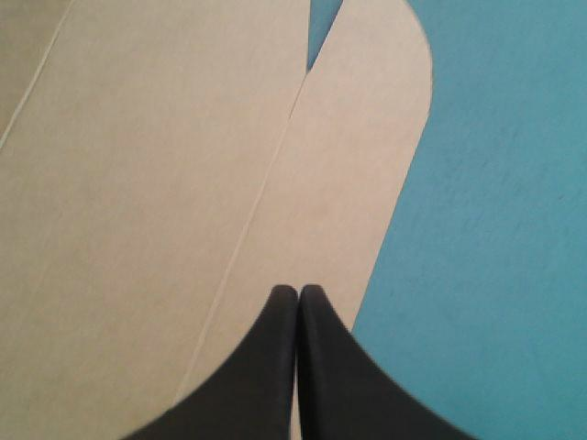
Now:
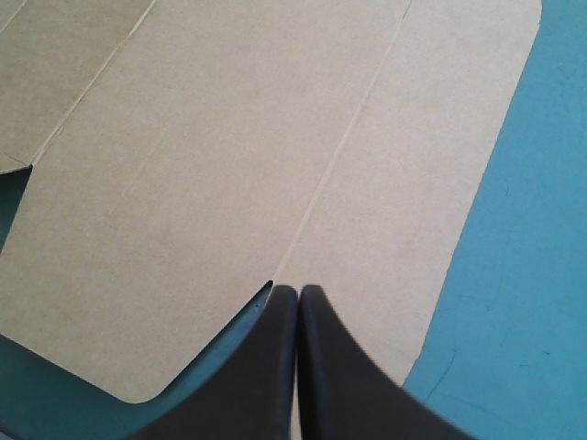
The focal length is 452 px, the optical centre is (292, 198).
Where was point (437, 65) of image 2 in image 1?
[326, 164]
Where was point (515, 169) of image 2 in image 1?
[399, 271]
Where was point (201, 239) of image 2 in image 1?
[96, 381]
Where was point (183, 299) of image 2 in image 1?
out of view
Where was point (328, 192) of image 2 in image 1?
[221, 315]
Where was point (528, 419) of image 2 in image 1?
out of view
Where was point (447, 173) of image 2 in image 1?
[335, 283]
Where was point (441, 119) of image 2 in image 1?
[330, 225]
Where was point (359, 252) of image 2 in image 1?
hidden
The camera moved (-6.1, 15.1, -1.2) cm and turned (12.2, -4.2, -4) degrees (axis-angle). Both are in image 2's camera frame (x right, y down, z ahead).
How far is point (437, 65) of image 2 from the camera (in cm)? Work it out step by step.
Match in image 1: (326, 164)
Lens distortion: small
Without the rotation = (326, 164) rotated by (-12.2, 4.2, 4) degrees = (359, 264)
Disparity in y = 264 − 65 = 199 px
Pixels from centre = 264 − 198 = 66 px
Depth = (focal length × move down − pixels from centre × move ahead) / disparity = (452 × 15.1 − 66 × (-1.2)) / 199 = (6825.2 − (-79.2)) / 199 = 6904.4 / 199 = 34.7 cm
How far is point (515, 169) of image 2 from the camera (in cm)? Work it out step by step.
Match in image 1: (399, 271)
Lens distortion: small
Without the rotation = (399, 271) rotated by (-12.2, 4.2, 4) degrees = (433, 387)
Disparity in y = 387 − 169 = 218 px
Pixels from centre = 387 − 198 = 189 px
Depth = (focal length × move down − pixels from centre × move ahead) / disparity = (452 × 15.1 − 189 × (-1.2)) / 218 = (6825.2 − (-226.8)) / 218 = 7052 / 218 = 32.3 cm
